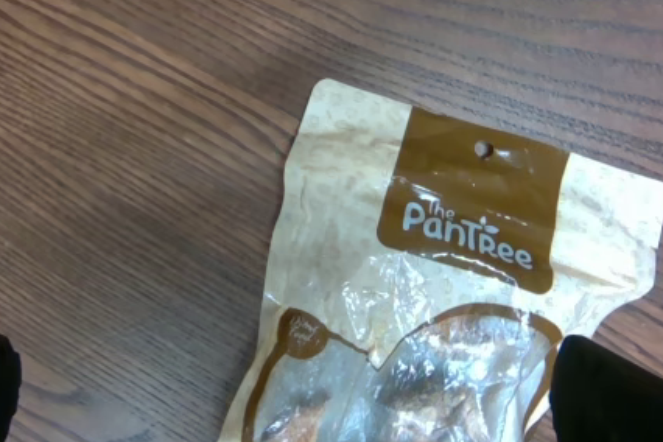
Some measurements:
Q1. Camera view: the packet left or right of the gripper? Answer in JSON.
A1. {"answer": "right"}

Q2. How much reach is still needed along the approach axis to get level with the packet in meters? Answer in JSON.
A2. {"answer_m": 0.098}

